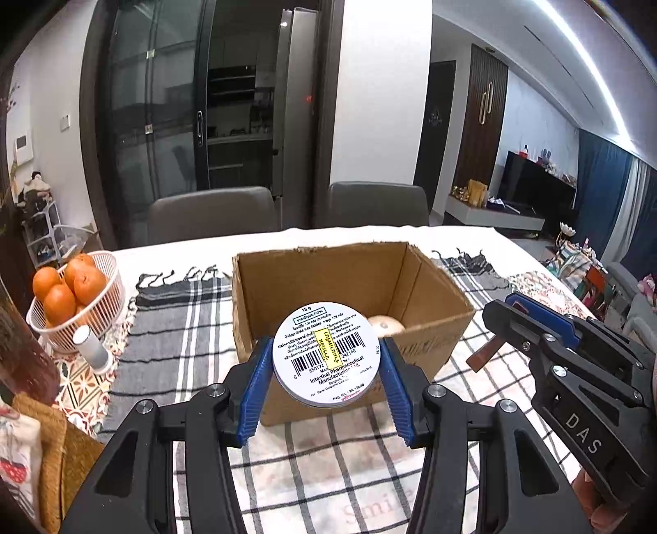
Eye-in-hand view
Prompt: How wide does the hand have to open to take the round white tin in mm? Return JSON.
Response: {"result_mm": 47}

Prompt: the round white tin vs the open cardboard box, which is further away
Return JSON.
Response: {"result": "open cardboard box"}

